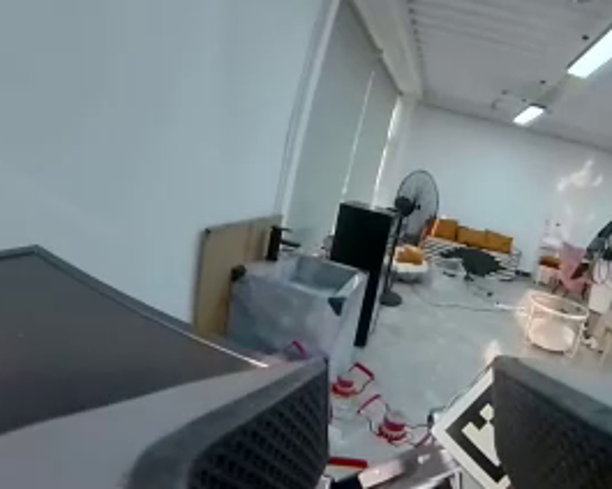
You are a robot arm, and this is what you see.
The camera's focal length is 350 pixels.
Ranking point (x=493, y=109) and point (x=199, y=354) by depth, the farther comes out as point (x=493, y=109).
The camera is separated from point (x=116, y=250) by 1.0 m.
The camera sees point (x=442, y=303) at a depth of 3.8 m.
The depth of point (x=336, y=141) is 3.0 m.
From the look of it, point (x=239, y=51) is 1.2 m from the camera.
The distance between the lens and point (x=368, y=121) is 3.8 m.
Measured point to point, point (x=116, y=250) and point (x=199, y=354) are 0.8 m apart.
